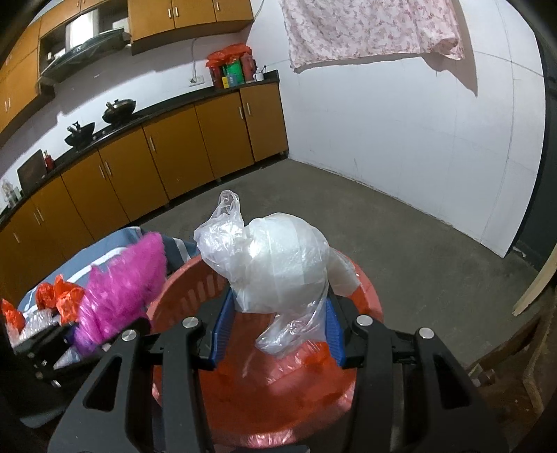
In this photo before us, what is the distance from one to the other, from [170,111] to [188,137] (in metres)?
0.25

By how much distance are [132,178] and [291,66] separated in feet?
4.79

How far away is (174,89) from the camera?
157.4cm

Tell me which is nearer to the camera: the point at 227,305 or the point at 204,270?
the point at 227,305

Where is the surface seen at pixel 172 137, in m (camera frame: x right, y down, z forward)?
(-0.778, -0.658, 1.349)

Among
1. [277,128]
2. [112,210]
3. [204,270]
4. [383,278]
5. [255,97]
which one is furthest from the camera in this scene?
[277,128]

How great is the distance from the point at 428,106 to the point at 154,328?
124.0 centimetres

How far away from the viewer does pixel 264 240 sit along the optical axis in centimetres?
10.6

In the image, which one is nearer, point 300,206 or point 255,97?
point 300,206

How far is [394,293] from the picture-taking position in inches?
27.94

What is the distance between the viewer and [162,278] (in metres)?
0.16

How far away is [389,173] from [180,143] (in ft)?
4.80

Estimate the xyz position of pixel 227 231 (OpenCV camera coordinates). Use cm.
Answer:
(-2.6, 0.3, 10.7)

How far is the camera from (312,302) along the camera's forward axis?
110 mm

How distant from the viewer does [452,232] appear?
87.4 centimetres

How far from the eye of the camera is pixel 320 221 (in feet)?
3.78

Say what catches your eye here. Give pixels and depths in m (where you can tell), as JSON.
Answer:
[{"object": "pink bag", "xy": [122, 289], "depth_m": 0.125}, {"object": "open basin", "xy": [188, 296], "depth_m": 0.287}, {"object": "floral pink cloth", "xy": [366, 27]}, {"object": "clear plastic bag", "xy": [278, 264]}]

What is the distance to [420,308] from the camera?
2.060ft
